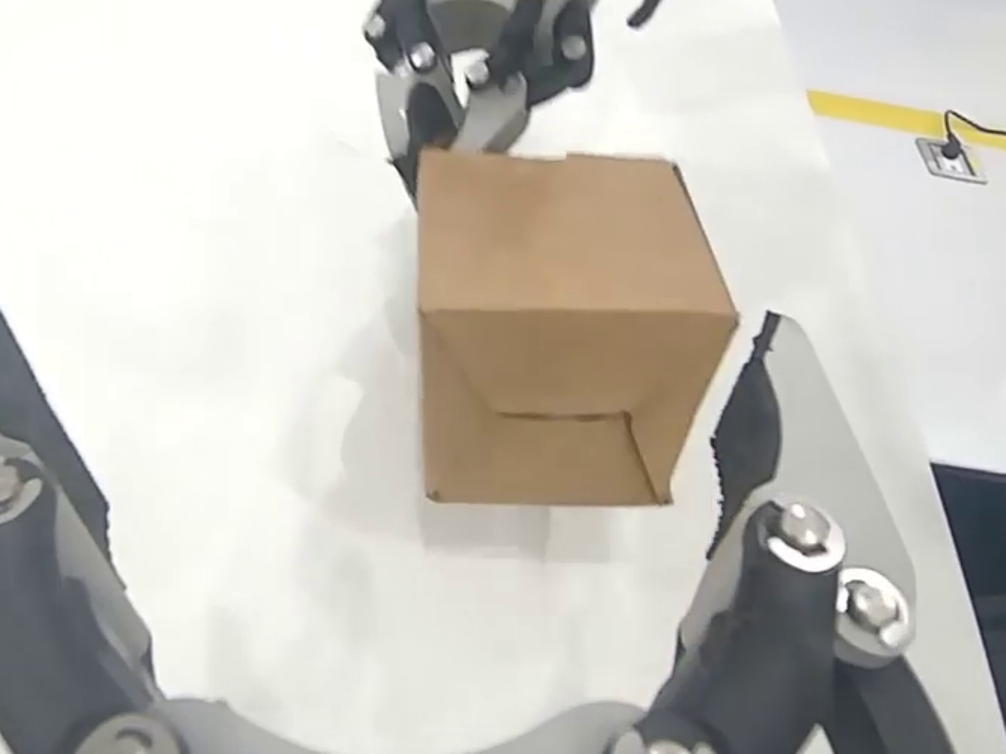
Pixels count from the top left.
I'd like to know the width of the cardboard at <576, 309>. Answer in metres. Digits only.
=> 0.081
Looking at this photo, what's the depth of the cardboard at <576, 309>? Answer in metres. Digits only.
=> 0.183
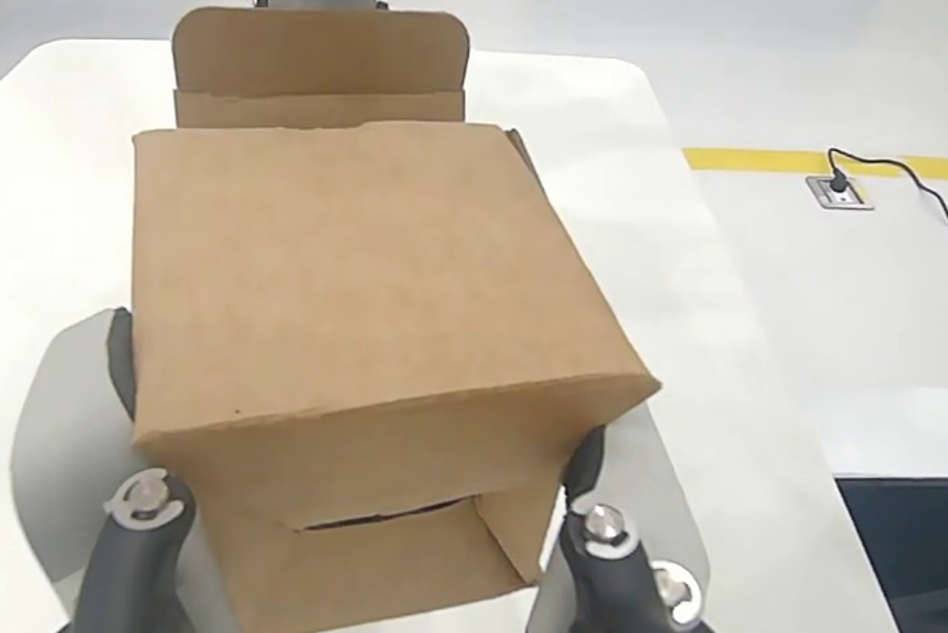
Looking at this photo, what's the depth of the brown carton at <381, 346>? Answer in metres. Digits only.
=> 0.107
